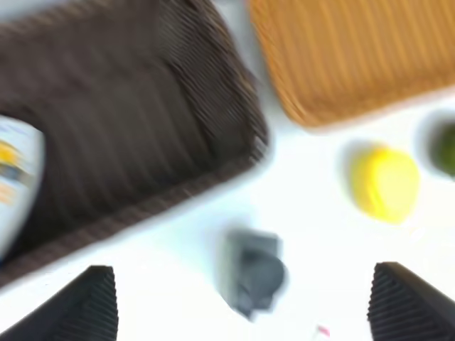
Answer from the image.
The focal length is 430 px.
[INFO] forward gap from the gripper tips along the gripper's axis to the lemon: 27.7 centimetres
[INFO] the orange-tan basket at (355, 57) position wrt fingertips: 13.3 centimetres to the right, 0.7 centimetres up and 37.8 centimetres forward
[INFO] the green bottle side relative to gripper (left/right): right
[INFO] fingertip plane to the green bottle: 16.2 centimetres
[INFO] measured fingertip distance to the brown basket at (234, 79): 26.3 centimetres
